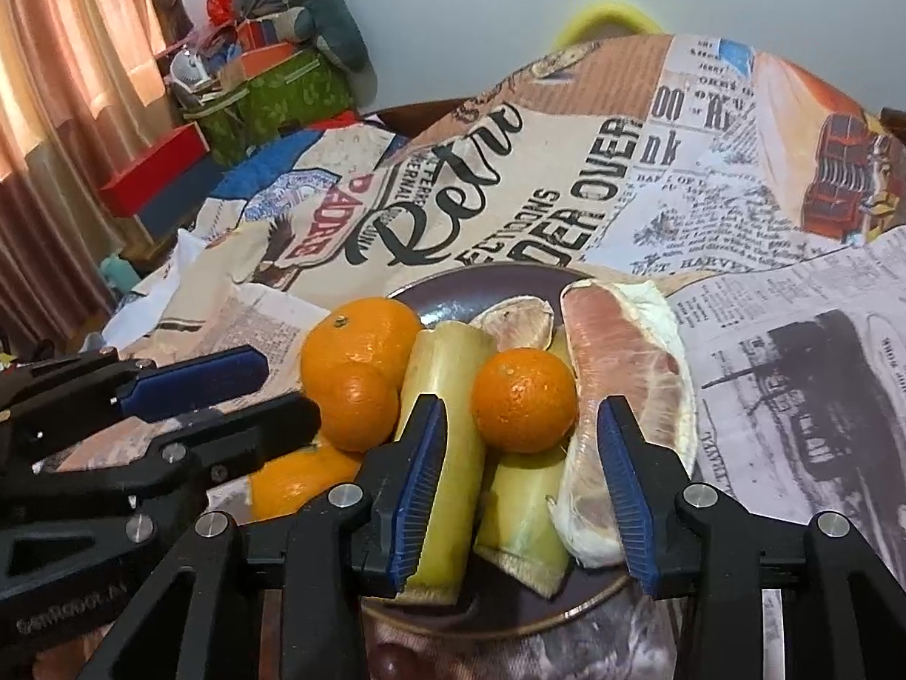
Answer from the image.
**Question:** What depth would a depth sensor at the camera report for the cloth located at column 681, row 163? Write numbers in words.
**Answer:** Thirty-nine centimetres

**Question:** Tell me the width of the large orange located at column 525, row 394 in the real world. Write numbers in words.
**Answer:** Four centimetres

**Question:** What is the depth value of the dark round plate? Write numbers in words.
**Answer:** Fourteen centimetres

